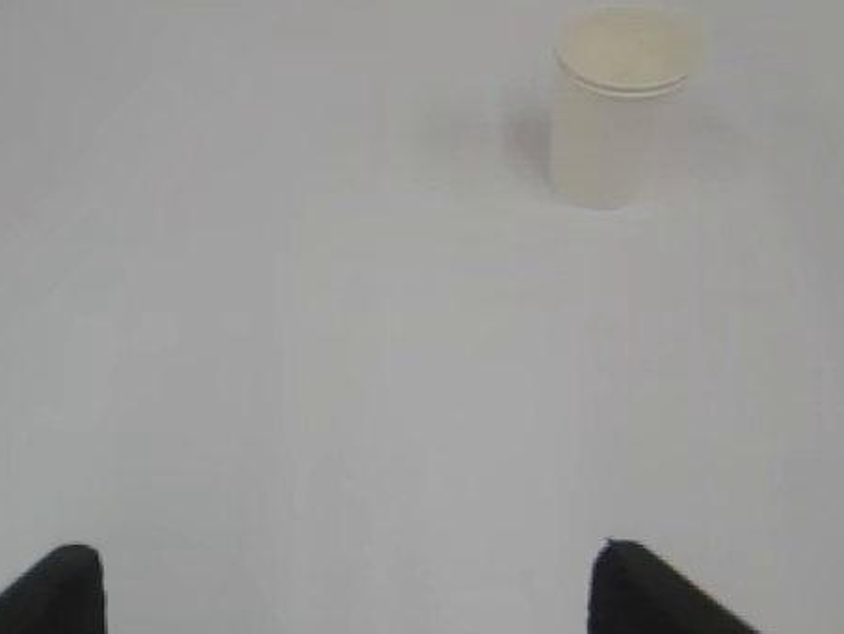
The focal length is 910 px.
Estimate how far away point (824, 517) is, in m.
0.382
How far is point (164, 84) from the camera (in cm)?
59.2
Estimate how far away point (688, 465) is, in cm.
40.1
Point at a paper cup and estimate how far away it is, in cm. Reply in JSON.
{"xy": [625, 56], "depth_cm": 48.2}
